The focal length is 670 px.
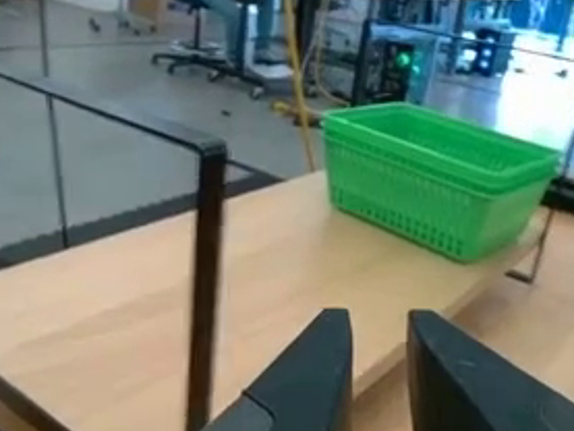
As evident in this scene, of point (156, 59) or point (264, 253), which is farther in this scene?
point (156, 59)

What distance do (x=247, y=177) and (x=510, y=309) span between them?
284.4cm

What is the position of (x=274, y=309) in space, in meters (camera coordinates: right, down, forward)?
(-0.007, 0.054, 0.385)

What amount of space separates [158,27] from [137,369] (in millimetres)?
5306

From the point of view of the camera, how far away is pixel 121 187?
278.9 centimetres

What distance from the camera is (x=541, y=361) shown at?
0.44 m

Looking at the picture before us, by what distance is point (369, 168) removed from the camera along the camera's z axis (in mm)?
496

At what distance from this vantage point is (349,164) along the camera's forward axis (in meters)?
0.51

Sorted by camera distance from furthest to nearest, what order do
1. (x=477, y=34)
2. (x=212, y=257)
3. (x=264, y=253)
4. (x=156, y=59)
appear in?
(x=156, y=59) > (x=477, y=34) > (x=264, y=253) > (x=212, y=257)

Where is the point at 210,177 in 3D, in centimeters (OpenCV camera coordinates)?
(-2.1, -1.1, 18.8)

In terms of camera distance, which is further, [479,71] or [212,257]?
[479,71]

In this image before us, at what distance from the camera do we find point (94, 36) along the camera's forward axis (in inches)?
217.90

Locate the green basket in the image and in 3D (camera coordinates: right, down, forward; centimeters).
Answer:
(436,179), at (10.4, -2.5, 46.1)

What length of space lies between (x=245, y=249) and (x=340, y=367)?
0.37 meters

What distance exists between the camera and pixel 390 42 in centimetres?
425.1

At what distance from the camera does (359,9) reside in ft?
14.41

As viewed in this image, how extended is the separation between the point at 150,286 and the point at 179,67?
4.89m

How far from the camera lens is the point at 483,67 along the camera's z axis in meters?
4.02
